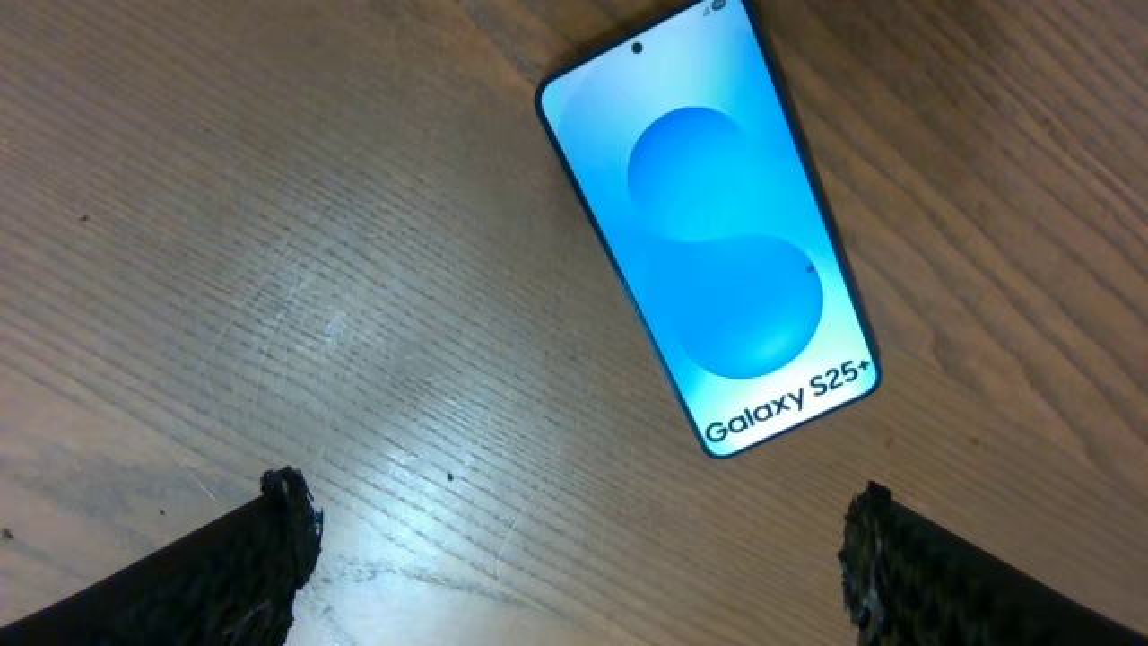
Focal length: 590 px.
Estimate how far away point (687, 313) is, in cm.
21.1
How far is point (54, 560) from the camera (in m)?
0.238
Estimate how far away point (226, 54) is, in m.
0.185
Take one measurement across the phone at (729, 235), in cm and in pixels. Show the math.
Actual span ≈ 15.4 cm
Edge pixels: (632, 37), (819, 415)
Apparent span = √((819 - 632)² + (415 - 37)²) = 422 px
